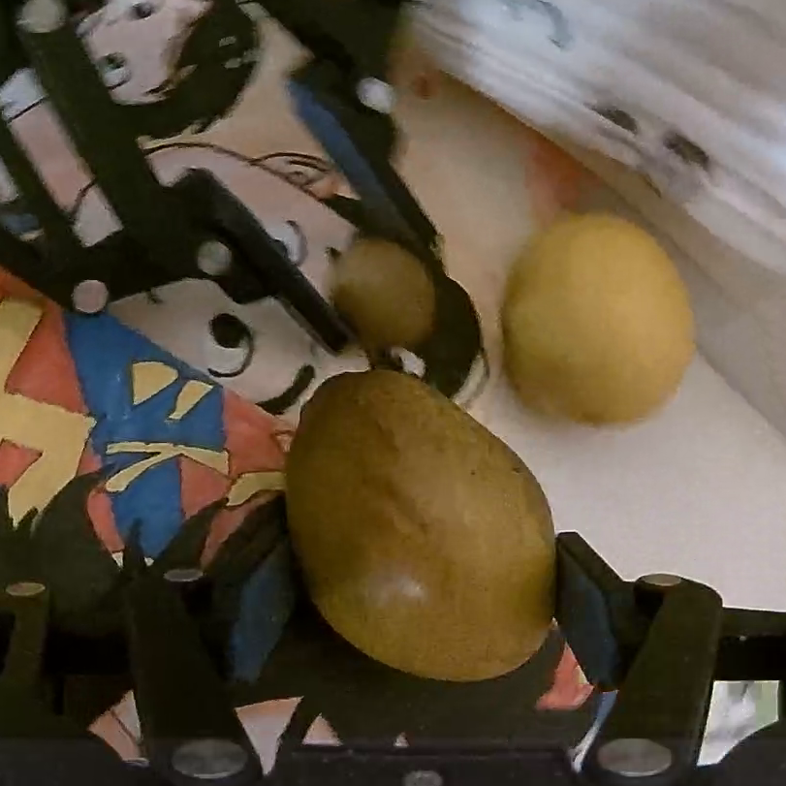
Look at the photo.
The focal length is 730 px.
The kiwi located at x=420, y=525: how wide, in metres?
Probably around 0.049 metres.
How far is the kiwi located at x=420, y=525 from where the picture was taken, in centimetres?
Estimated at 12.2 centimetres.
